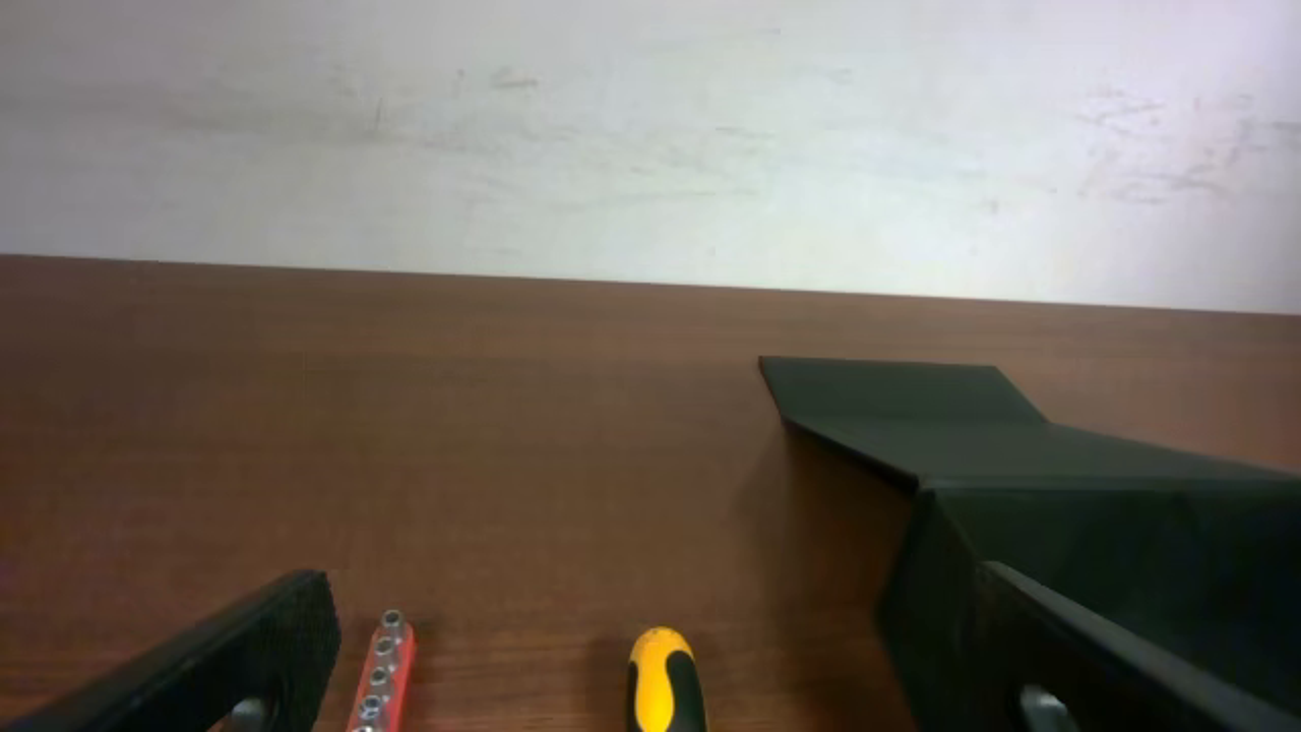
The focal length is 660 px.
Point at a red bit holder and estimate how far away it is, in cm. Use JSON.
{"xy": [391, 659], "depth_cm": 25.3}
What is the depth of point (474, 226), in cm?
59.4
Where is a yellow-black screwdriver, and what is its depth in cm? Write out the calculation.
Pixel: (665, 694)
Edge pixels: (629, 679), (698, 679)
Size in pixels = 698 − 629 = 69 px
True size ≈ 2.6 cm
Distance from the camera = focal length × true size / size in pixels = 660 × 2.6 / 69 = 24.9 cm
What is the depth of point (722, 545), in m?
0.35
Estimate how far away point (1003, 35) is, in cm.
55.9
